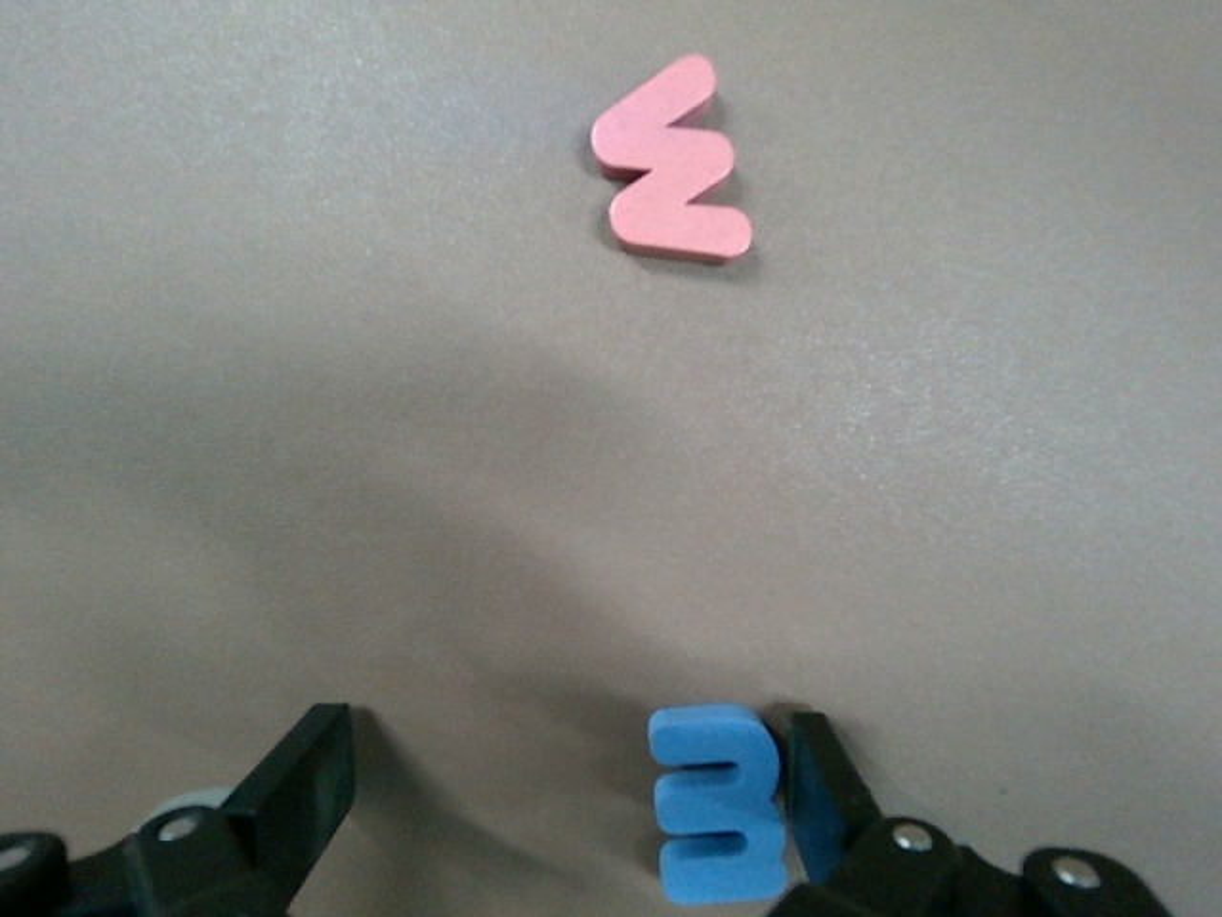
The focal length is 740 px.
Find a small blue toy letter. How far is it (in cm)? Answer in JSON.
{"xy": [715, 803], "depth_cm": 13.6}
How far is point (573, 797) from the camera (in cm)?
14.4
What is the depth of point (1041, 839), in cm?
14.3
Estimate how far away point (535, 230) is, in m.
0.137
